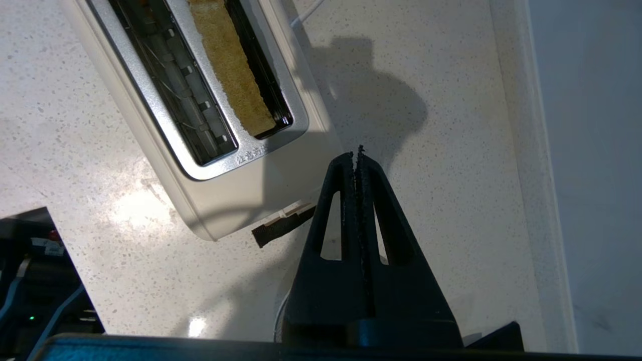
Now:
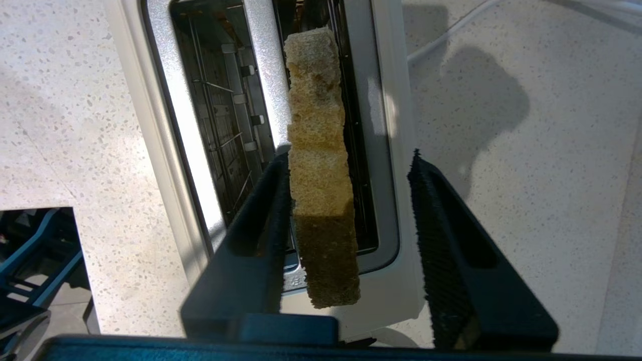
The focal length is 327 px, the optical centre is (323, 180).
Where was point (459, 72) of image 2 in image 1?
[344, 21]
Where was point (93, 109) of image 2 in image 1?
[45, 114]
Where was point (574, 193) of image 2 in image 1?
[466, 97]
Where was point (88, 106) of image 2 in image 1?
[39, 112]
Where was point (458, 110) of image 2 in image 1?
[353, 50]
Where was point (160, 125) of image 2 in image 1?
[108, 56]
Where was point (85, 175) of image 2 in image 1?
[51, 174]
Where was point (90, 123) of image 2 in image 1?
[45, 127]
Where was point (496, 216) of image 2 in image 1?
[412, 130]
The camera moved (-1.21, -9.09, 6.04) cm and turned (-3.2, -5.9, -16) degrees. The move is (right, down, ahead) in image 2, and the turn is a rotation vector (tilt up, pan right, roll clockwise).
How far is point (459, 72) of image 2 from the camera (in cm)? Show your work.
In image 1: (344, 21)
Lens distortion: small
Without the rotation = (344, 21) rotated by (3.2, 5.9, 16) degrees = (427, 12)
Shift in y = 12 - 72 = -60 px
Pixels from centre = 12 - 180 = -168 px
Depth = (focal length * move down - pixels from centre * move ahead) / shift = (327 * (-9.09) - (-168) * 6.04) / (-60) = (-2972.43 - (-1014.72)) / (-60) = -1957.71 / (-60) = 32.6 cm
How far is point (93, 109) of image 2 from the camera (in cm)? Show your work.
In image 1: (45, 114)
Lens distortion: small
Without the rotation = (45, 114) rotated by (3.2, 5.9, 16) degrees = (123, 35)
Shift in y = 35 - 109 = -74 px
Pixels from centre = 35 - 180 = -145 px
Depth = (focal length * move down - pixels from centre * move ahead) / shift = (327 * (-9.09) - (-145) * 6.04) / (-74) = (-2972.43 - (-875.8)) / (-74) = -2096.63 / (-74) = 28.3 cm
